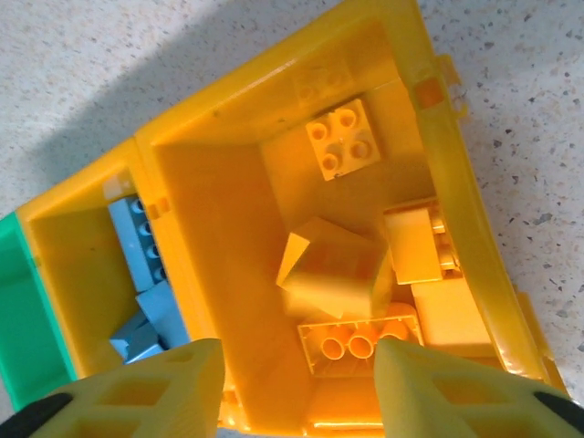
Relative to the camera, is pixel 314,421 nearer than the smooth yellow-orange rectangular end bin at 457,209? No
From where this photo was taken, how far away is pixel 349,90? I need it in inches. 6.4 inches
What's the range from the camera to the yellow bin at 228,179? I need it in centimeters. 18.0 centimeters
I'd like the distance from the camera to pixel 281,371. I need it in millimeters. 175 millimeters
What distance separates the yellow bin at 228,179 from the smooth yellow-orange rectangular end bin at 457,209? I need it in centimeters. 11.4 centimeters
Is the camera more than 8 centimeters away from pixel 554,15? Yes
